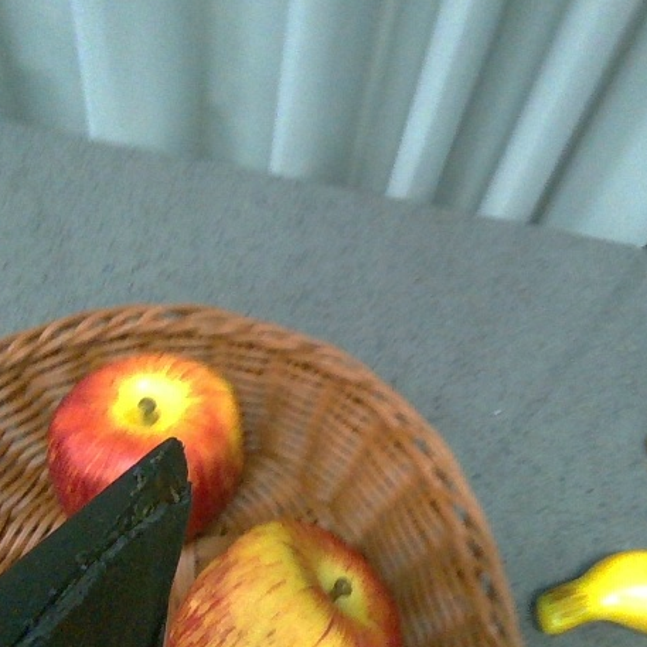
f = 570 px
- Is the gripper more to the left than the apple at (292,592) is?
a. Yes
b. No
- b
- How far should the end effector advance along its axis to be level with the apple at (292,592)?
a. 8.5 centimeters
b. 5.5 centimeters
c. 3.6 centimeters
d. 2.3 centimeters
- d
